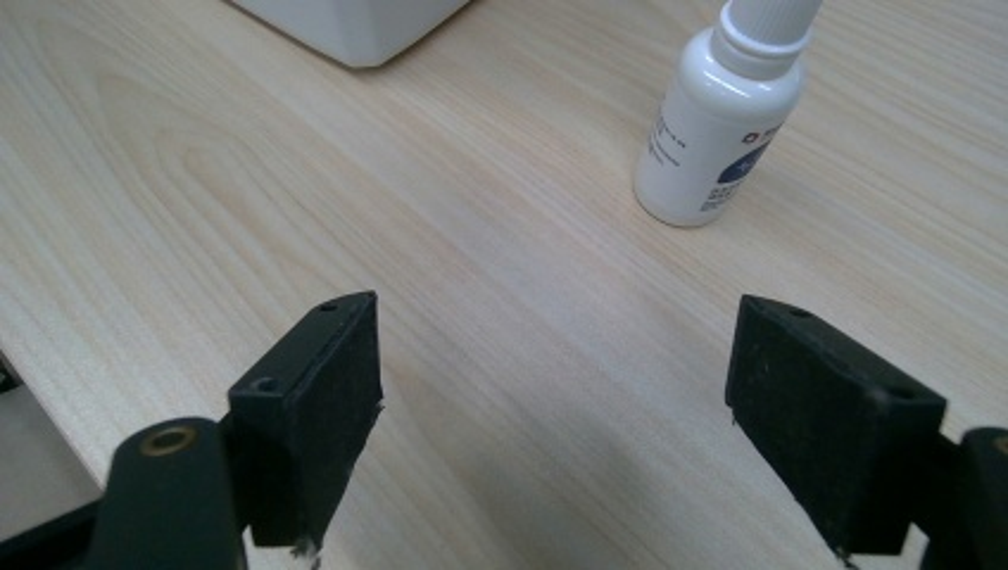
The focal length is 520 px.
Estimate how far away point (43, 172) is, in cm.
16.4
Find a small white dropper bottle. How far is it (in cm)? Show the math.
Position in the image: (719, 131)
Opposite edges: (672, 83), (780, 127)
Size in pixels = sqrt((780 - 672)**2 + (127 - 83)**2) = 117 px
True size ~ 2.8 cm
Depth = focal length * true size / size in pixels = 520 * 2.8 / 117 = 12.4 cm
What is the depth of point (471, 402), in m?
0.136
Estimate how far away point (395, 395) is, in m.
0.136
